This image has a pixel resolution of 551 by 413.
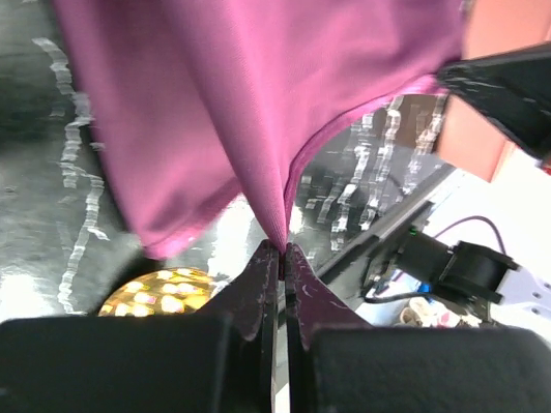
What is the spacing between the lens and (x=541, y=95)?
8.82 inches

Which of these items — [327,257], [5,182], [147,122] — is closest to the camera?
[5,182]

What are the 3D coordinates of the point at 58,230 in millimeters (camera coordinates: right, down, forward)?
(-84, 9, 159)

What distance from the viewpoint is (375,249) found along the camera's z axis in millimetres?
503

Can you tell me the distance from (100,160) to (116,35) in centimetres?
4.8

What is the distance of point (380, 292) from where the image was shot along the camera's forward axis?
59.9 cm

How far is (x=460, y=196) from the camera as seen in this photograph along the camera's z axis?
80.1 cm

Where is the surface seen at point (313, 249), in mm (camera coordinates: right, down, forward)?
(34, 39, 363)

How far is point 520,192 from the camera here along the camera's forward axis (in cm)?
72.2

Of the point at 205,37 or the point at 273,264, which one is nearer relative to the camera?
the point at 273,264

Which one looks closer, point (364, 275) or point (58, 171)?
point (58, 171)

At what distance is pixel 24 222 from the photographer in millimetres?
147

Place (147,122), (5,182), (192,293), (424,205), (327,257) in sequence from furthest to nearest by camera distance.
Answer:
1. (424,205)
2. (327,257)
3. (192,293)
4. (147,122)
5. (5,182)

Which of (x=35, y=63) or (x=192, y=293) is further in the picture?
(x=192, y=293)

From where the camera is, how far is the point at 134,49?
0.482 ft

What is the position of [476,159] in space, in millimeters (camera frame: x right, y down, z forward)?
(250, -58, 489)

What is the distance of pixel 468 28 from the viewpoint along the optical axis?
0.40 m

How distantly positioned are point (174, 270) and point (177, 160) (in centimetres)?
5.7

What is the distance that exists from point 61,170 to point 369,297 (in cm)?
47.4

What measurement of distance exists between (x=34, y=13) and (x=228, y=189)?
0.395 feet

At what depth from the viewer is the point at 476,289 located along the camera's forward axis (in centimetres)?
47.7

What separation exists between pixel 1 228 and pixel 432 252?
501 mm

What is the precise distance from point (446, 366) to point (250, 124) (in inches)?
4.60
